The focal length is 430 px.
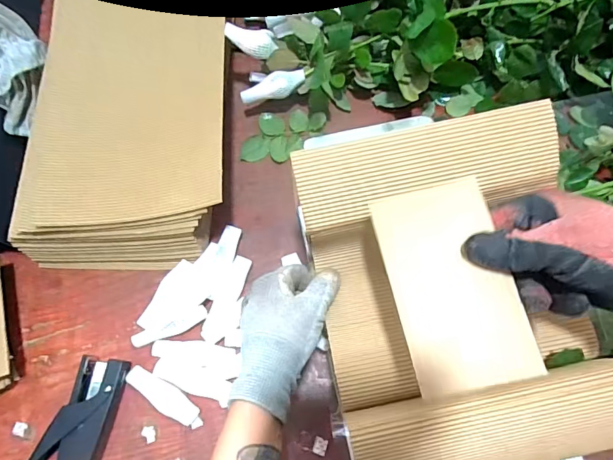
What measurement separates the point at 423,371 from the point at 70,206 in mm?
405

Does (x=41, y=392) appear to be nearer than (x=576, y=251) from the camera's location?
No

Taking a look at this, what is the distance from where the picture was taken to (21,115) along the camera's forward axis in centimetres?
55.1

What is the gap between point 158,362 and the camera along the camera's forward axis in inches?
18.75

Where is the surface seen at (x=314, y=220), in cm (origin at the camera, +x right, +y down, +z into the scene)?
(0.7, -0.7, 34.5)

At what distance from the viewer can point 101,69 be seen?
1.698 feet

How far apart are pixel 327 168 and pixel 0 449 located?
0.46 m

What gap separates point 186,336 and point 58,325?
0.530 feet

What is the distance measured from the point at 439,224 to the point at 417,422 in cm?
13.9

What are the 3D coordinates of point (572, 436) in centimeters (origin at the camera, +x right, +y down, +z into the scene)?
(19.1, 14.8, 30.7)

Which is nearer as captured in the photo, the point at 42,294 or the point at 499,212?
the point at 499,212

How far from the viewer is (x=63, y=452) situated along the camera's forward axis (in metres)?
0.44

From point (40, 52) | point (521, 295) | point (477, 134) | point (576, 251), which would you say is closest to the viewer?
point (576, 251)

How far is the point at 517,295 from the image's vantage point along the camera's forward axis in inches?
11.05

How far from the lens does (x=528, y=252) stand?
10.34 inches

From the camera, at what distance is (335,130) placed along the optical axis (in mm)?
573

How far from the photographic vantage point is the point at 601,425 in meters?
0.31

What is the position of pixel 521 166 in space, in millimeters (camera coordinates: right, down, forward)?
(178, -52, 354)

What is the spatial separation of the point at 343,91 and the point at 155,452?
0.50 meters

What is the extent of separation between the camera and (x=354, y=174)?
0.36m

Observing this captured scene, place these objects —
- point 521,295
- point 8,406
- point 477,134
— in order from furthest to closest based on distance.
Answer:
point 8,406, point 477,134, point 521,295

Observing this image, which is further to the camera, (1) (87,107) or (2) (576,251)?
(1) (87,107)

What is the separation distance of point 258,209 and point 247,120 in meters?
0.13
